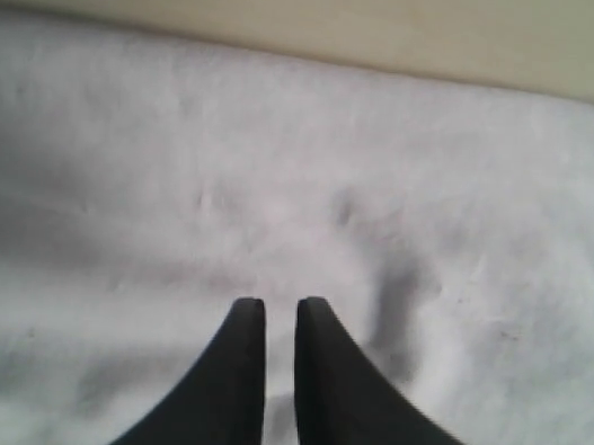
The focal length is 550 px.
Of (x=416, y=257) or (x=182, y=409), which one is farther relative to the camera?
(x=416, y=257)

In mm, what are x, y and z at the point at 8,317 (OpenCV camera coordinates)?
(-88, 29, 170)

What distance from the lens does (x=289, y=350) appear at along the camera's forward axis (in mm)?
177

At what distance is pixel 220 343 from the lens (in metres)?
0.10

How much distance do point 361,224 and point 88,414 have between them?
0.10m

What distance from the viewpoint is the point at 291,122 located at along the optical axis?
0.17 metres

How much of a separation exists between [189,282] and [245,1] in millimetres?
87

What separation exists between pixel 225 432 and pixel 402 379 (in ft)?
0.39

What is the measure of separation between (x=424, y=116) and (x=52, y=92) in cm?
11.2

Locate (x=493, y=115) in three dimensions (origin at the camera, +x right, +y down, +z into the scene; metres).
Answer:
(0.060, -0.033, 0.170)

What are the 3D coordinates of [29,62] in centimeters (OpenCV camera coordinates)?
(-7.9, -4.7, 16.0)

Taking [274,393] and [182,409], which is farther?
[274,393]

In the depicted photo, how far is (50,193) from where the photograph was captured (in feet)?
0.54

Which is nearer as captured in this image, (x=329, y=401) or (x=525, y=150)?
(x=329, y=401)

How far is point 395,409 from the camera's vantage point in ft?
0.26

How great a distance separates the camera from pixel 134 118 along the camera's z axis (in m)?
0.16

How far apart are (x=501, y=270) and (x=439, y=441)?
0.381ft

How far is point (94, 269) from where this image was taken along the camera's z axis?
170 mm

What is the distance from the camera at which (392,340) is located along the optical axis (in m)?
0.18

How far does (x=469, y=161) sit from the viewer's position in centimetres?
17.2

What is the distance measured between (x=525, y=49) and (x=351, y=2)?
0.179ft
